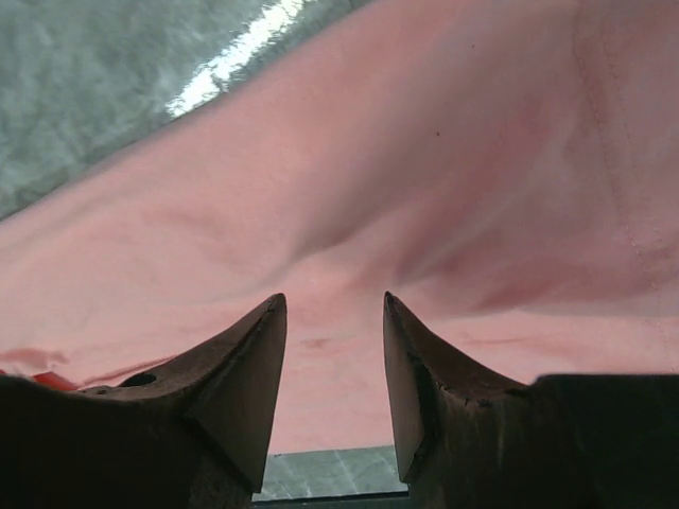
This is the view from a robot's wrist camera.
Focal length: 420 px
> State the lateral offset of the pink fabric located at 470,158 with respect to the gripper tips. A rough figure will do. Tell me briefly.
Looks like 0.05 m right.
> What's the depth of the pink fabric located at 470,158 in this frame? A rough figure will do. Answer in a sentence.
It's 0.14 m away.
